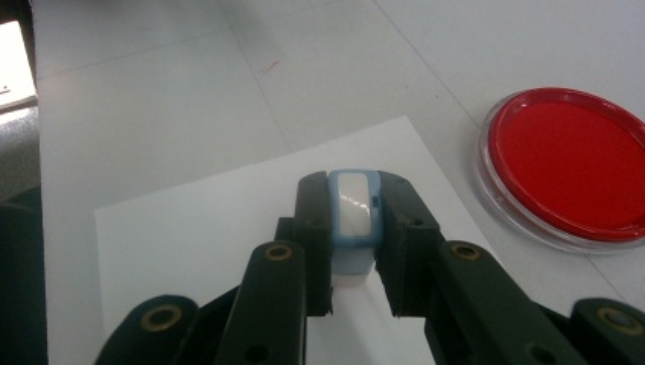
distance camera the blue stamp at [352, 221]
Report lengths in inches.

3.0 inches

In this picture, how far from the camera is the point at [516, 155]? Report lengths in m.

0.142 meters

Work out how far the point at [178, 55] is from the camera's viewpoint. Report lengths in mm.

184 millimeters

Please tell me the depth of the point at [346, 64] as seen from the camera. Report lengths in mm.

184 millimeters

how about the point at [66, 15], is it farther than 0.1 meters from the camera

yes

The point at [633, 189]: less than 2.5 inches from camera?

no

